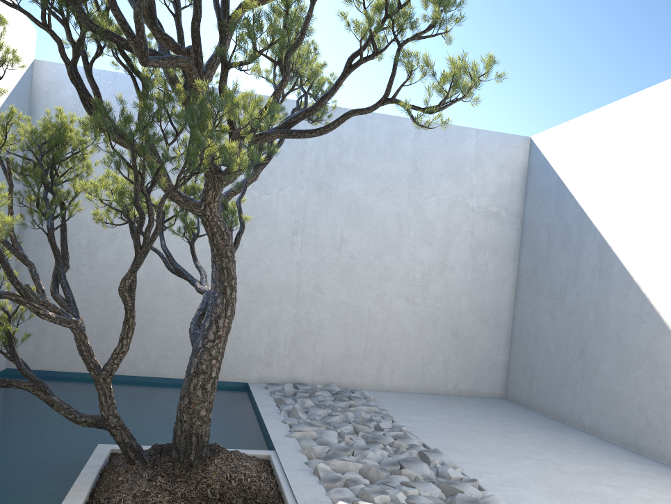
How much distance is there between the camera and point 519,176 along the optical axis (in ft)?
21.4

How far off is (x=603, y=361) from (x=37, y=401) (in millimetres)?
4400

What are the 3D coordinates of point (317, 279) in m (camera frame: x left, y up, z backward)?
(0.18, -0.27, -6.03)

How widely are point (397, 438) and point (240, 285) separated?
8.01 feet

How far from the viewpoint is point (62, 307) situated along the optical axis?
9.65 ft

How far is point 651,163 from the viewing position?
4.72 meters

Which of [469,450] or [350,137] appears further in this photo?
[350,137]

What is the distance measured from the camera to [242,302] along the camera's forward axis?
19.2 ft

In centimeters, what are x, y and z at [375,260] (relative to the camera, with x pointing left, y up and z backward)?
(-40, -8, -616)

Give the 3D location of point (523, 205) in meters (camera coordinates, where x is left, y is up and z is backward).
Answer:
(-1.97, 0.49, -6.52)

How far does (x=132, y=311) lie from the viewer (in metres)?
2.75

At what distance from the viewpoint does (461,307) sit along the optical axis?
20.8 feet

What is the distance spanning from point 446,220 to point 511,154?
1002 mm

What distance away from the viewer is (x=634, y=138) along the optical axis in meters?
4.95

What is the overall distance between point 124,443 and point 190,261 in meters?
3.10

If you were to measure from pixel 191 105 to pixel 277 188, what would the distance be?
3.77 meters

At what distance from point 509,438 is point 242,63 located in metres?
3.36

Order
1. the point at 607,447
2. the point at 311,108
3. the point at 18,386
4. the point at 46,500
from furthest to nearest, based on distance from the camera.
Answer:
the point at 607,447
the point at 18,386
the point at 46,500
the point at 311,108

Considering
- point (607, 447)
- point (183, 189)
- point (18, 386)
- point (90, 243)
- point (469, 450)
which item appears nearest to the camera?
point (18, 386)

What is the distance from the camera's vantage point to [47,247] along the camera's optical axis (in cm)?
552

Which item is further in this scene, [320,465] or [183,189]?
[183,189]

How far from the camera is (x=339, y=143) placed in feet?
20.1

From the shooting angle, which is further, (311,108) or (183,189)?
(183,189)
